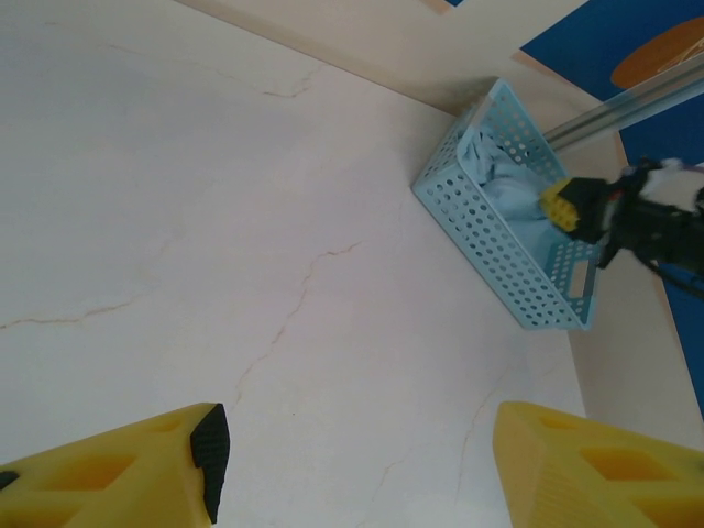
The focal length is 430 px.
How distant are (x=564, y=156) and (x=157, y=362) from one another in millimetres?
736

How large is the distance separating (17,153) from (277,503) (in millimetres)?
309

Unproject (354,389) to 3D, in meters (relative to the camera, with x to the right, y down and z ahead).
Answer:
(0.002, 0.118, 0.402)

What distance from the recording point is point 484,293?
569mm

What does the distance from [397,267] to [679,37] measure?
48.0cm

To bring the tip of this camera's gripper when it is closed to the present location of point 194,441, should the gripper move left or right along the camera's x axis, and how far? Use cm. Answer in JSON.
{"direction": "left", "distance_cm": 3.0}

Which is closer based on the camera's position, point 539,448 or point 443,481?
point 539,448

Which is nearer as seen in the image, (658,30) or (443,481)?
(443,481)

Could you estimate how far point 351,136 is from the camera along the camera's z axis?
1.599 feet

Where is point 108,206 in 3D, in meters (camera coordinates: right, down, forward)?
(-0.176, -0.041, 0.309)

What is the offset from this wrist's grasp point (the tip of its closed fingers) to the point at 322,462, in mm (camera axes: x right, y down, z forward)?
(-27, 133, 269)

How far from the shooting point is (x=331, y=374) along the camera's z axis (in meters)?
0.391

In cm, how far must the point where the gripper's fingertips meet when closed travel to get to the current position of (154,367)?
25.4

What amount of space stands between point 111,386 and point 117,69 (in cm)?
24.2

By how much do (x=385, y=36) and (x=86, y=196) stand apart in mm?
350

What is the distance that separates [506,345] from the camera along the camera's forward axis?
1.870ft

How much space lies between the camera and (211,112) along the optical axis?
382mm

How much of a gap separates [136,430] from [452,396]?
44.7cm

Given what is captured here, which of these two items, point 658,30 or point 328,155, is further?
point 658,30

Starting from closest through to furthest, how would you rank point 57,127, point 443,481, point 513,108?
1. point 57,127
2. point 443,481
3. point 513,108

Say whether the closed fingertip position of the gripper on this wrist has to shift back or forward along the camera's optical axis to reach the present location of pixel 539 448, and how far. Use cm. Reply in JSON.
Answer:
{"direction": "back", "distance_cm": 2.2}

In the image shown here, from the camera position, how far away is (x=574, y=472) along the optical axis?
62mm

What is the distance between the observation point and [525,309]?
0.569m

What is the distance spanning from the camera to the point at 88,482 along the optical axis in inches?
2.63

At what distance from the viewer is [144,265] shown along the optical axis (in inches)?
12.39

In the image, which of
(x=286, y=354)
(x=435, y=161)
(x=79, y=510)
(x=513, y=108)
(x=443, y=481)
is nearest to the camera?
(x=79, y=510)

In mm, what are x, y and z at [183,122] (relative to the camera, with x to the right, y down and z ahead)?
(-143, -118, 362)
